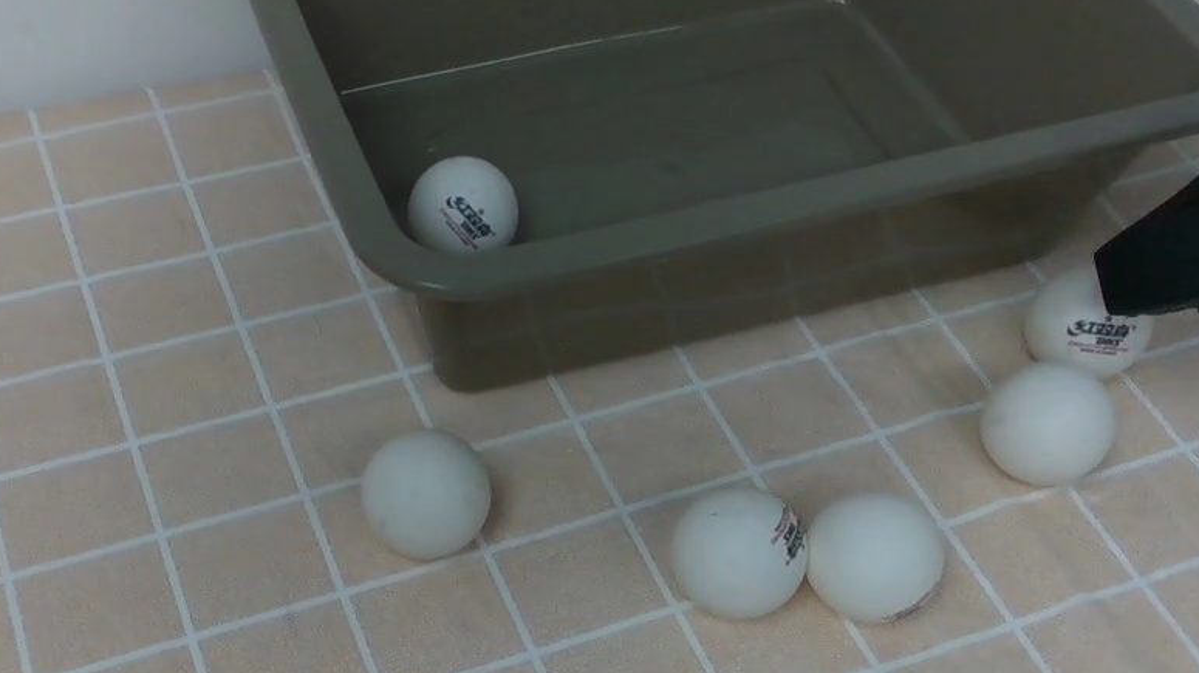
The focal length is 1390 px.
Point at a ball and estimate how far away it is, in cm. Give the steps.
Position in the image: (740, 539)
Edge pixels: (675, 574), (804, 531)
Span in the image = √((804 − 675)² + (574 − 531)²) = 136 px
Physical span ≈ 3.9 cm
Depth = focal length × physical span ÷ span in the image = 1390 × 3.9 ÷ 136 = 39.9 cm
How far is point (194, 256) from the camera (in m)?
0.52
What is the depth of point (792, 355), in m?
0.50
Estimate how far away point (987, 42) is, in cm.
54.8
